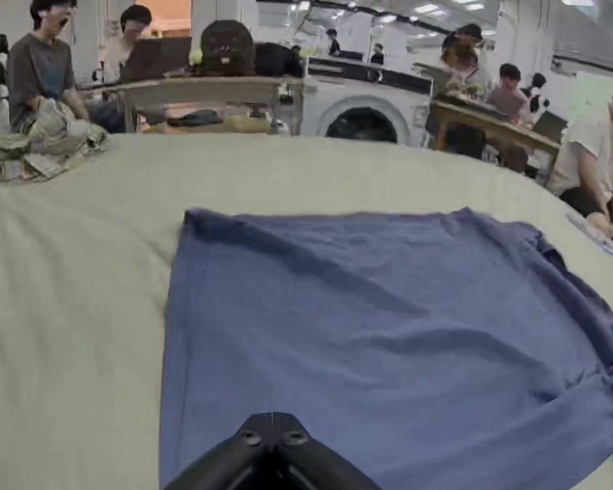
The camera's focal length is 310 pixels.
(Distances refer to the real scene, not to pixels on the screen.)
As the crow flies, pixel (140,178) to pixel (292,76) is 103.3 centimetres.
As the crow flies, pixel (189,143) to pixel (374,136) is 93.7 centimetres.
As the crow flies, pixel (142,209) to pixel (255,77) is 98.5 centimetres.
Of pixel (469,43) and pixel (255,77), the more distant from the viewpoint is pixel (469,43).
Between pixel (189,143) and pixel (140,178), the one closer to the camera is pixel (140,178).
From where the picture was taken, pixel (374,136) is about 141.3 centimetres away.
